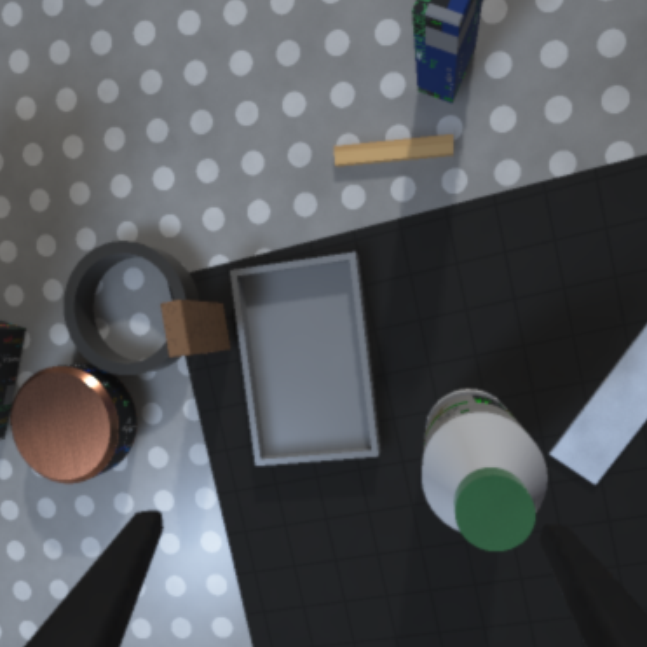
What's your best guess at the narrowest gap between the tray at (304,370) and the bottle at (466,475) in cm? 3.2 centimeters
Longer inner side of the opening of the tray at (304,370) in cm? 12.7 centimeters
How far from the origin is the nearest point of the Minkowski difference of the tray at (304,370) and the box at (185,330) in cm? 1.3 centimeters
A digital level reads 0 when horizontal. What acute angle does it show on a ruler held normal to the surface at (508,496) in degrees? 90°
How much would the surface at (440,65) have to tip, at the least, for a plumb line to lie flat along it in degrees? 0°
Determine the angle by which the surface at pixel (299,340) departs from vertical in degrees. 90°
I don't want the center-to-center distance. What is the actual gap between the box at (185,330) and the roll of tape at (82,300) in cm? 0.4 centimeters
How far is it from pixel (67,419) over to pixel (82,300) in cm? 8.6 centimeters
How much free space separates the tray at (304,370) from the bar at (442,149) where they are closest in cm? 5.9 centimeters
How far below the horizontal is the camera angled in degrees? 79°
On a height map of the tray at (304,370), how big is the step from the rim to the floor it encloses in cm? 1.2 centimeters
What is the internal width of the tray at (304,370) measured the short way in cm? 7.8 centimeters
